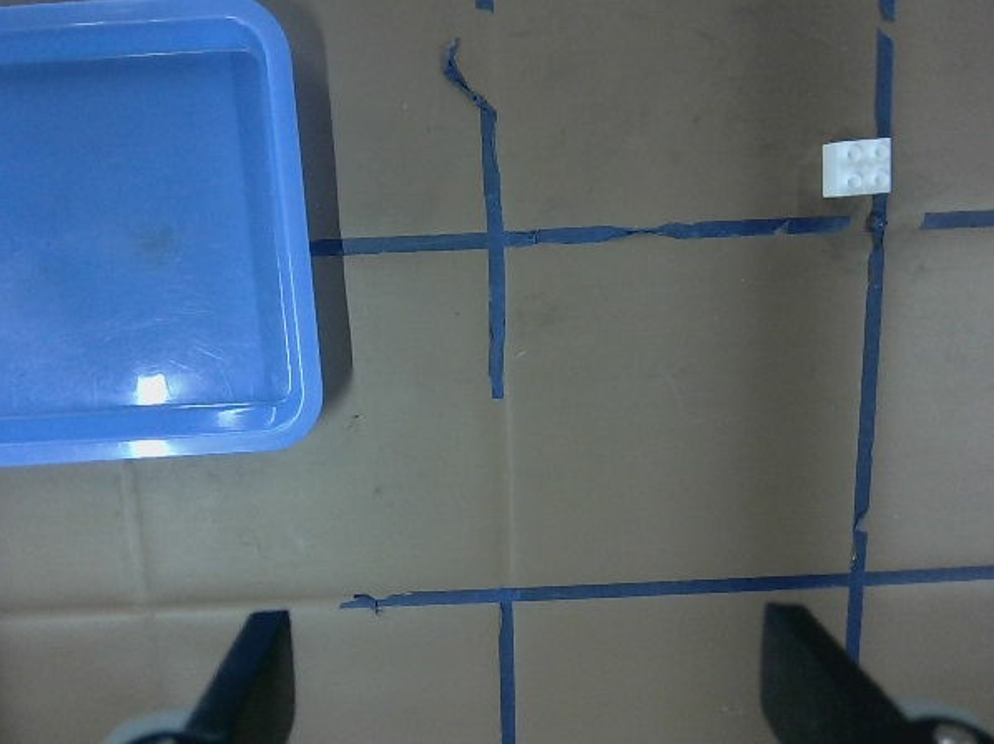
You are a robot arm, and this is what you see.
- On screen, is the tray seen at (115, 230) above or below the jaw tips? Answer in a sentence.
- The tray seen at (115, 230) appears above the jaw tips in the camera image.
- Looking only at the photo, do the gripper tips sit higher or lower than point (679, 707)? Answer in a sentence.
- In the photo, the gripper tips appear higher than point (679, 707).
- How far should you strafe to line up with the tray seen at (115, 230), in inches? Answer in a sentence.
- The arm's lateral step to align the jaws with the tray seen at (115, 230) is 9.0 in left.
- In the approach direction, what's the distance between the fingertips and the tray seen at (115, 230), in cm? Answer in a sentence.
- Looking down the gripper's axis, the fingertips are behind the tray seen at (115, 230) by 33.0 cm.
